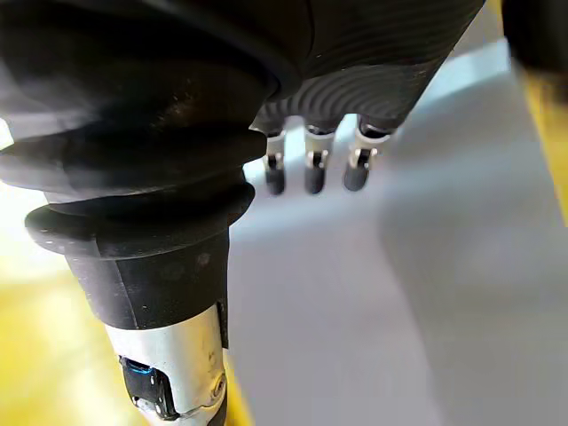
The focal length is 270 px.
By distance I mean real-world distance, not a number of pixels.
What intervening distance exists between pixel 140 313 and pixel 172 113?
47mm

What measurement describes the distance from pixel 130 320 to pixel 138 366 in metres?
0.01

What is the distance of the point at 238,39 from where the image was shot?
5.0 cm

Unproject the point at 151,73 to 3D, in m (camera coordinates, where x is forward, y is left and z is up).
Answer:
(0.047, 0.022, 0.026)

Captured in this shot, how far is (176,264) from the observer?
2.53 inches

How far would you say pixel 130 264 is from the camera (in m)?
0.06

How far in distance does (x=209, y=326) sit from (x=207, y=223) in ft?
0.11

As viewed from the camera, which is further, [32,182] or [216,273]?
[216,273]

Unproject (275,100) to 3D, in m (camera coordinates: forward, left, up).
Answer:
(0.078, 0.001, 0.036)

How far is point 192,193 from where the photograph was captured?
62mm

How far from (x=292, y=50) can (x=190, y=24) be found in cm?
2.1

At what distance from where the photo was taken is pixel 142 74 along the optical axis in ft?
0.15

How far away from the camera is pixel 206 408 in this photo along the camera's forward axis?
83 mm

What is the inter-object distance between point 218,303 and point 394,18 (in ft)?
0.28

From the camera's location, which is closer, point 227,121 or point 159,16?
point 159,16

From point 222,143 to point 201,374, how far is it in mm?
65

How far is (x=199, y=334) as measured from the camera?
74mm

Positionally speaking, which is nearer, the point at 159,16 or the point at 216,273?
the point at 159,16

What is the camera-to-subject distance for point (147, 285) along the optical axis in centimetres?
6.3

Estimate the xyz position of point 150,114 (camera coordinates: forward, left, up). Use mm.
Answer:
(50, 24, 21)

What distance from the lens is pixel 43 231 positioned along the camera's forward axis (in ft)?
0.18
